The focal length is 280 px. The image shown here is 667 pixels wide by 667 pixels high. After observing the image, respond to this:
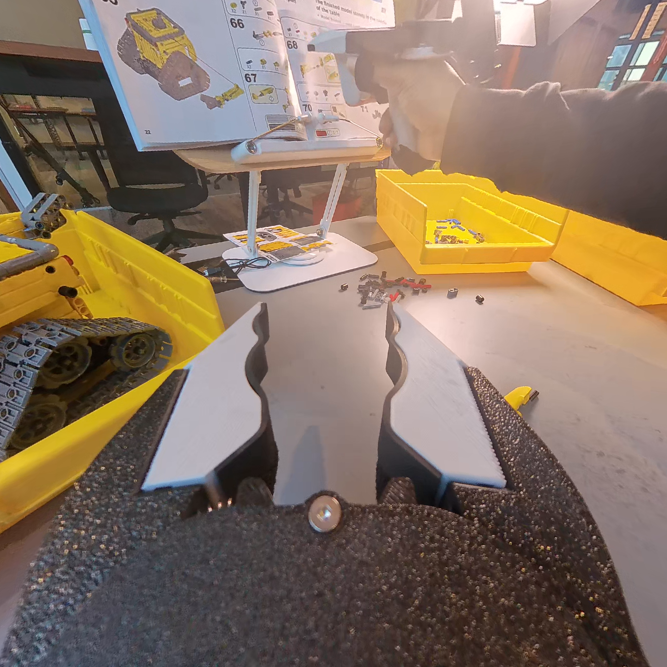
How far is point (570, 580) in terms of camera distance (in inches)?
1.86

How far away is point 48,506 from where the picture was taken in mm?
175

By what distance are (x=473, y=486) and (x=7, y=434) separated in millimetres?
242

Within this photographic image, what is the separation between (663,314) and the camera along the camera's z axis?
37.3 cm

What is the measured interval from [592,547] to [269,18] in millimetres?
443

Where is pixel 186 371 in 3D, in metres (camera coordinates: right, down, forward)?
(-0.047, 0.012, 0.090)

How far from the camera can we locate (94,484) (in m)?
0.060

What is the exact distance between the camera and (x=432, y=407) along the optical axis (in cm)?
7.9

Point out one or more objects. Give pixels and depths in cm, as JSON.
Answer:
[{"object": "grey table", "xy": [507, 361], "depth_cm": 29.2}, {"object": "sticker sheet", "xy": [280, 240], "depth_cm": 51.9}, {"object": "yellow bin", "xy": [148, 273], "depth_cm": 25.2}, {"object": "white stand", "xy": [306, 151], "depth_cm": 33.1}]

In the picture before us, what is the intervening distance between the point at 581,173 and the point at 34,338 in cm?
44.4

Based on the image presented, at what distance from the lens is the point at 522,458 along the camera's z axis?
66mm

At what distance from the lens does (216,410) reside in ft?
0.253

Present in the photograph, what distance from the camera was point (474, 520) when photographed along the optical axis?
55 mm

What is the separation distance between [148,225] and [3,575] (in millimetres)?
2757

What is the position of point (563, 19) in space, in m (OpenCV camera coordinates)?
(0.422, -0.574, 0.523)

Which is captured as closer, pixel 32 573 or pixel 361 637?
pixel 361 637

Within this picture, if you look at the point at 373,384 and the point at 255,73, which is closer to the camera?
the point at 373,384

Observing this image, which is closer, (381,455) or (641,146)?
(381,455)
